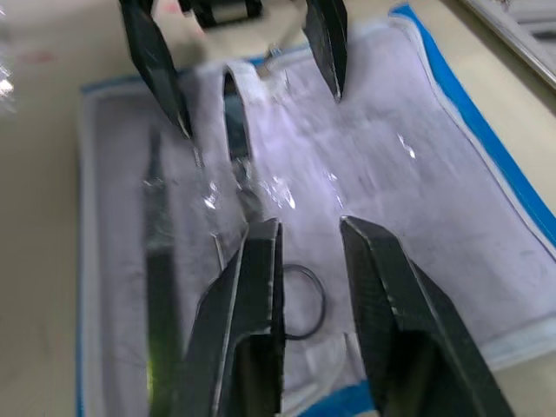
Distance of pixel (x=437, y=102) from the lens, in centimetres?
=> 17.4 cm
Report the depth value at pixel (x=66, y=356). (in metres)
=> 0.118 m
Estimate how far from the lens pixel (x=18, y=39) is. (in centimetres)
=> 19.8 cm
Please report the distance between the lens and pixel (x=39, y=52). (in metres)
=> 0.193 m
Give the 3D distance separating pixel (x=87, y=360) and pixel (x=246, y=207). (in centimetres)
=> 8.0 cm
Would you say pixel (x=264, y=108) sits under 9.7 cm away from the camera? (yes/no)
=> no
